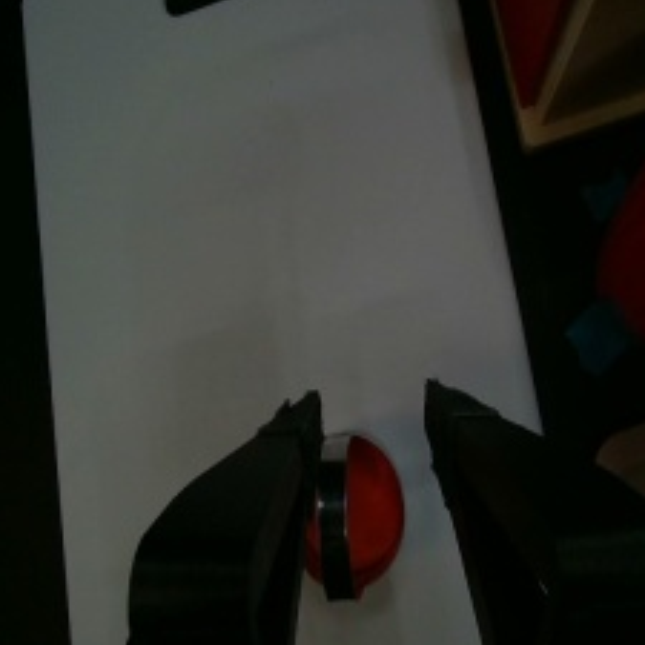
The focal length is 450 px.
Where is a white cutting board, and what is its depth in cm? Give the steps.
Pixel: (247, 204)
Endpoints: (53, 358), (516, 323)
Apparent size = √((516 - 53)² + (358 - 323)²) = 464 px
True size ≈ 26.3 cm
Depth = focal length × true size / apparent size = 450 × 26.3 / 464 = 25.5 cm
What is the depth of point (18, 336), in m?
0.266
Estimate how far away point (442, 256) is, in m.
0.240
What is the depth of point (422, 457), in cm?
23.2
